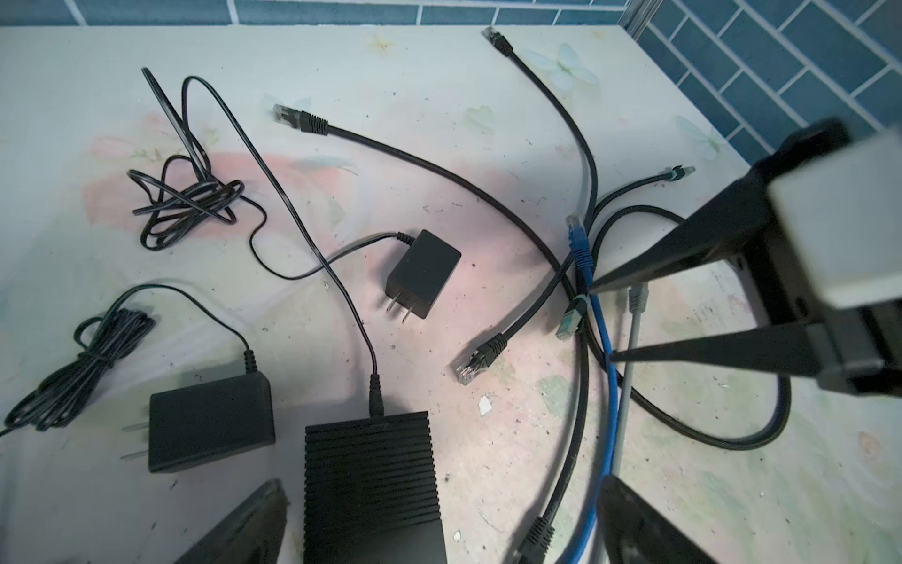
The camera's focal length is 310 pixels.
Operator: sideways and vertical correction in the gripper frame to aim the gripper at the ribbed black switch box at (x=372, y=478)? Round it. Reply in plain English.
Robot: Aligning the claw with the ribbed black switch box at (x=372, y=478) in the gripper's frame takes 3 cm left and 6 cm down.
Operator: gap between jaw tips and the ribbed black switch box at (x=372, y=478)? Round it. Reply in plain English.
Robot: Around 8 cm to the ribbed black switch box at (x=372, y=478).
